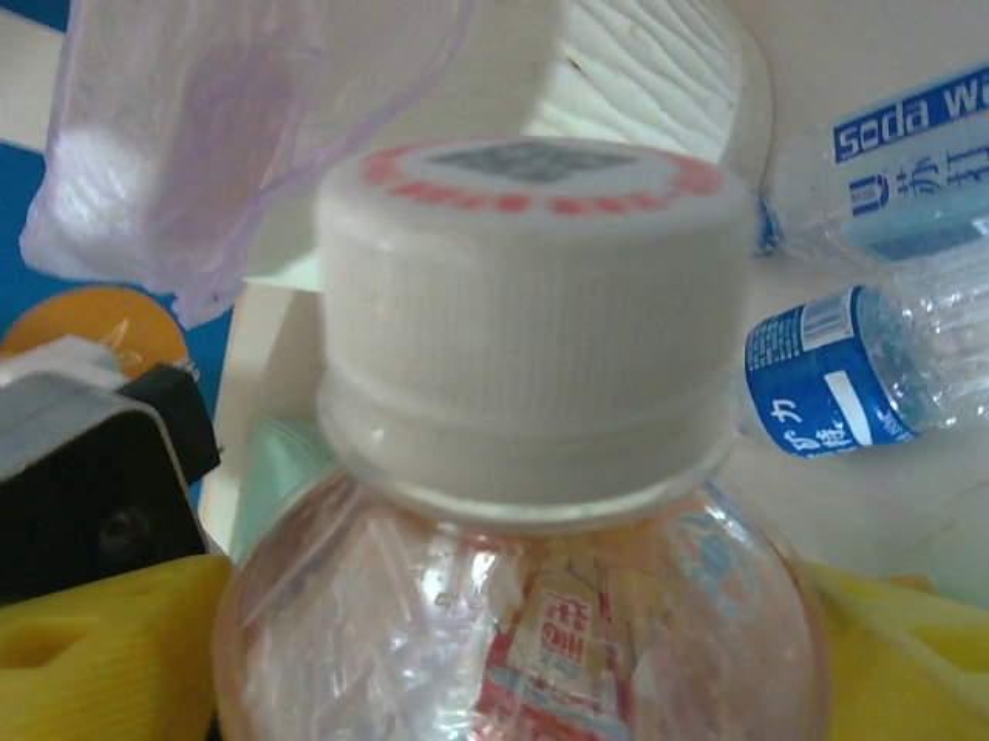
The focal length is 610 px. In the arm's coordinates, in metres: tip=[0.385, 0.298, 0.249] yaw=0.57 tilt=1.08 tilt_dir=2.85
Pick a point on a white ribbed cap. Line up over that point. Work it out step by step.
White ribbed cap: at (533, 297)
Going straight down, the gripper lands at: (500, 587)
Offset right in the picture ≈ 0.034 m
Offset up in the picture ≈ 0.032 m
Picture right, in the arm's axes = (cos(yaw), sin(yaw)) = (cos(0.57), sin(0.57)) = (0.842, 0.540)
Picture up, in the arm's axes = (-sin(yaw), cos(yaw)) = (-0.540, 0.842)
Move = offset right × picture right + offset up × picture up = 0.034 × (0.842, 0.540) + 0.032 × (-0.540, 0.842) = (0.011, 0.045) m
Goal = tip + move = (0.385, 0.298) + (0.011, 0.045) = (0.396, 0.343) m
Distance to move = √(0.011² + 0.045²) = 0.046 m
Lined up before moving (within 0.02 m)? 0.046 ≥ 0.02, so no
